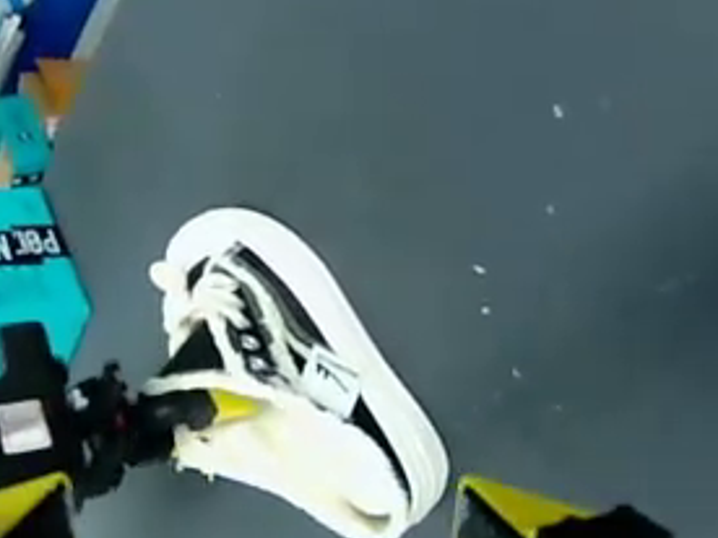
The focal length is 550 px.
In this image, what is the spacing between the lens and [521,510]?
88 mm

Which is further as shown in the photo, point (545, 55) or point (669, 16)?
point (545, 55)

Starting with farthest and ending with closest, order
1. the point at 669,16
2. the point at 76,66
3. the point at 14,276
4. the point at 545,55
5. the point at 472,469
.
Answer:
the point at 76,66, the point at 14,276, the point at 472,469, the point at 545,55, the point at 669,16

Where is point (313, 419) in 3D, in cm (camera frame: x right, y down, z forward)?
(-2.3, 8.1, 28.5)

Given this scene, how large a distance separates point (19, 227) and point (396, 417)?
534mm

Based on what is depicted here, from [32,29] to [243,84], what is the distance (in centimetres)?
216.5

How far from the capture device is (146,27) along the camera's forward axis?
0.485 metres

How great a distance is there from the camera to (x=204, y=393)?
0.293 meters

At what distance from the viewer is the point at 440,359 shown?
1.055 ft

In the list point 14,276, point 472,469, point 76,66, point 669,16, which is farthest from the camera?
point 76,66

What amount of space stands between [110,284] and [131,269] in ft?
0.170

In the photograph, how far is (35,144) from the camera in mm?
1631

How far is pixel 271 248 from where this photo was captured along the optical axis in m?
0.359

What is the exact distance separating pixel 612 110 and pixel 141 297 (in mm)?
445

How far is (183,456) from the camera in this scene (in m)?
0.310

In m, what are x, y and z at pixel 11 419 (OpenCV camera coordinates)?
(-0.172, 0.077, 0.227)

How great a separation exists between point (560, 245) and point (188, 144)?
324 millimetres

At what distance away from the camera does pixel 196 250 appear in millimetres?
369

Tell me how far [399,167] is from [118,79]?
37.0cm

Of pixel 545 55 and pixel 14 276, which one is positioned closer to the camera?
pixel 545 55

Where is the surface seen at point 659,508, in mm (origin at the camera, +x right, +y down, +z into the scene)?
(168, 124, 242)

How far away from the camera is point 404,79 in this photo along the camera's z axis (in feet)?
1.061

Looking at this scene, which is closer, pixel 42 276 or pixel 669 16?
pixel 669 16
